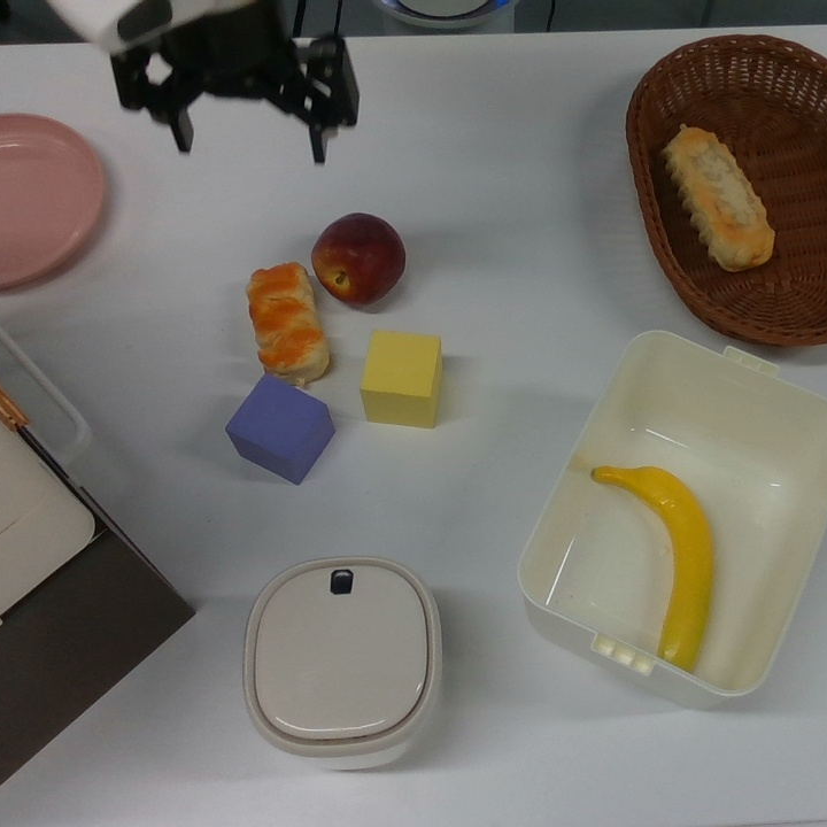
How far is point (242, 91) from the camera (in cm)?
65.8
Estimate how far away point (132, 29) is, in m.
0.534
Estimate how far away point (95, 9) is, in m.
0.518
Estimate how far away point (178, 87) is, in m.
0.654
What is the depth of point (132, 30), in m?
0.534
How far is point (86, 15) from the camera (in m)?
0.518
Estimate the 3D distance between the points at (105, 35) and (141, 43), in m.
0.114
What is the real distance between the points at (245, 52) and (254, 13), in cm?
2.6
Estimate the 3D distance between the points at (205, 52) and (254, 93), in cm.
5.9
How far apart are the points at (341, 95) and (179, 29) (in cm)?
11.2
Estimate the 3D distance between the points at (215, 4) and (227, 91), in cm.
11.1
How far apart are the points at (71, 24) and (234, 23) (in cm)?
8.7
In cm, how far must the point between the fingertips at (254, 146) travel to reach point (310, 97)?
6.6
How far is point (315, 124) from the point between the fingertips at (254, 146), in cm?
6.8
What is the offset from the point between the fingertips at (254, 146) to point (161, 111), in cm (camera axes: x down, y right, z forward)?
-1.0, -4.9, -4.9
